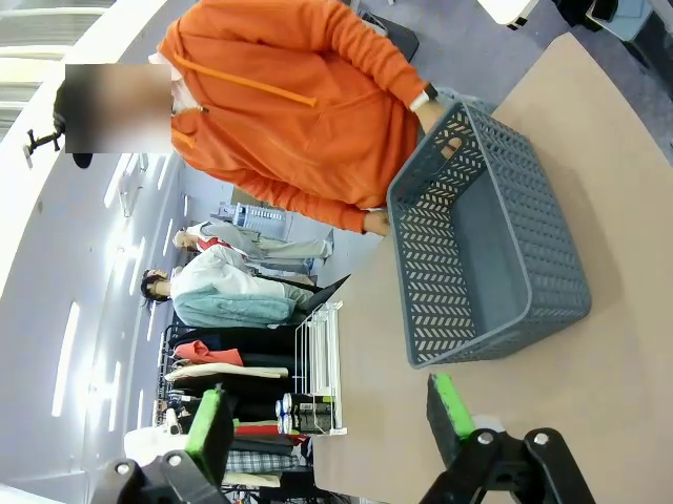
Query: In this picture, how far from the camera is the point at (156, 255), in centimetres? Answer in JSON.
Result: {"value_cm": 502.4}
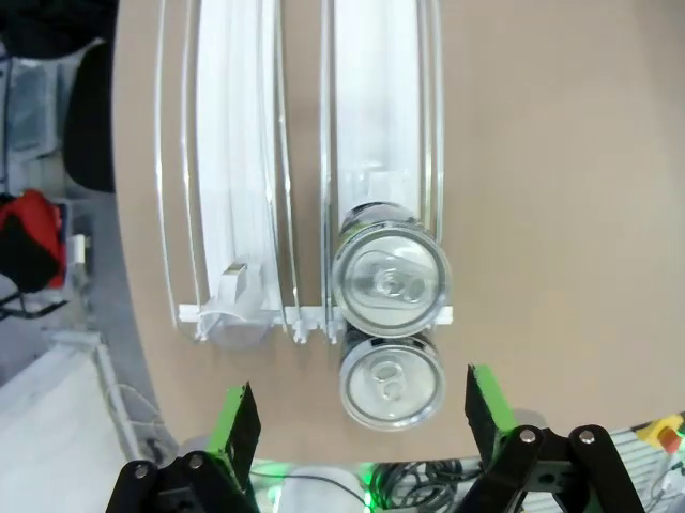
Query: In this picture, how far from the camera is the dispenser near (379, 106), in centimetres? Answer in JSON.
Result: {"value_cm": 28.9}
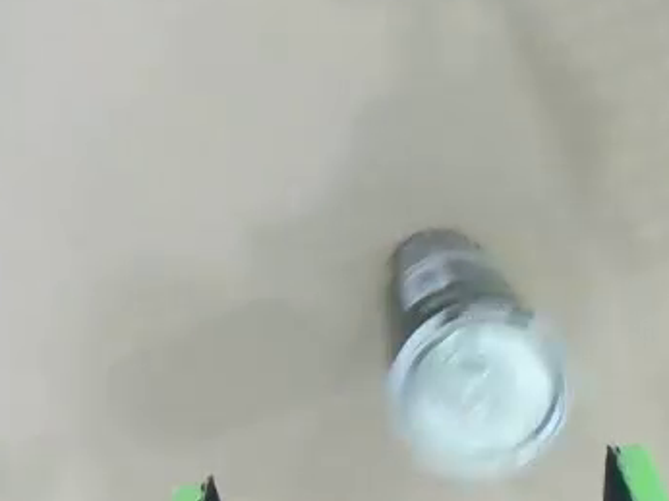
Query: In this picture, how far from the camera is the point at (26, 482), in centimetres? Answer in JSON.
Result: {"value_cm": 37.0}
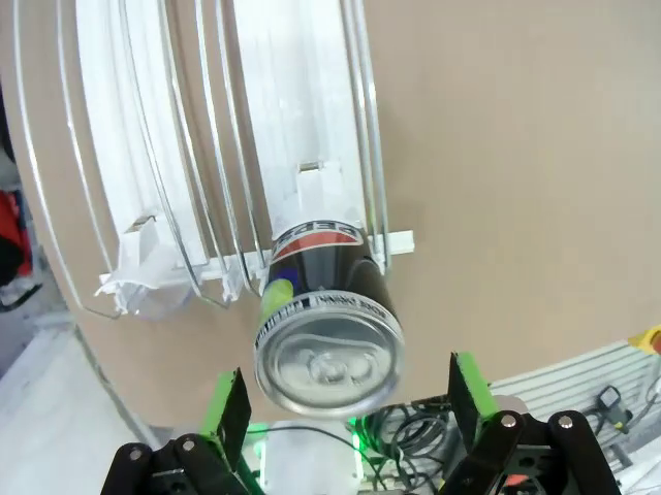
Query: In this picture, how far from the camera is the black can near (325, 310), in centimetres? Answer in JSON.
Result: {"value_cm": 11.8}
